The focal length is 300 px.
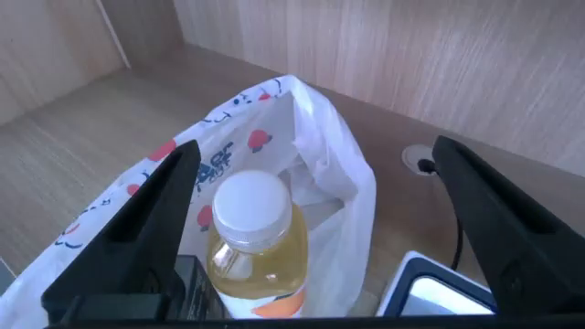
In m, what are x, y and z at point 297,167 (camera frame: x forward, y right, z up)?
(0.381, 0.007, -0.005)

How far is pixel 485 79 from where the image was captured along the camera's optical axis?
0.376 meters

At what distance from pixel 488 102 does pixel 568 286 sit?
1.305ft

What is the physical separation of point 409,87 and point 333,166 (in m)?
0.195

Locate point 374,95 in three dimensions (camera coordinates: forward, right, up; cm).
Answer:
(48.7, 13.4, 11.1)

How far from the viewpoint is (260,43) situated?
0.572 m

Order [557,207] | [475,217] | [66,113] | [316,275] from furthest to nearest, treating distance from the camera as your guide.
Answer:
1. [66,113]
2. [557,207]
3. [316,275]
4. [475,217]

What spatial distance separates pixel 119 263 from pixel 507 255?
3.80 inches

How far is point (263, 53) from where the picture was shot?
581 millimetres

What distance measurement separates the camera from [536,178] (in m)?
0.396

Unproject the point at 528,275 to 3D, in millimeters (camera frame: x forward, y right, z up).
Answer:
(70, 56, -27)

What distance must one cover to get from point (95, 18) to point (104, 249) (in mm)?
600

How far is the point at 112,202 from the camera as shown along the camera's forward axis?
216 mm

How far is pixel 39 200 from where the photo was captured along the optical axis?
0.377 m

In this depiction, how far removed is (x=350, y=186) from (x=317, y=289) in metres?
0.123

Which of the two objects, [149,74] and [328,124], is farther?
[149,74]

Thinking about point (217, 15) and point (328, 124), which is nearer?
point (328, 124)

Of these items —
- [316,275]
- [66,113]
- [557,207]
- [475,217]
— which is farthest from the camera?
[66,113]

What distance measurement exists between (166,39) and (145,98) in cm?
15.8

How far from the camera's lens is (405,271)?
236 millimetres

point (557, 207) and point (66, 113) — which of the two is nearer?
point (557, 207)

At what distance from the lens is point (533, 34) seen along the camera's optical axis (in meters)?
0.325

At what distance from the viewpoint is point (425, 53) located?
40.3 cm
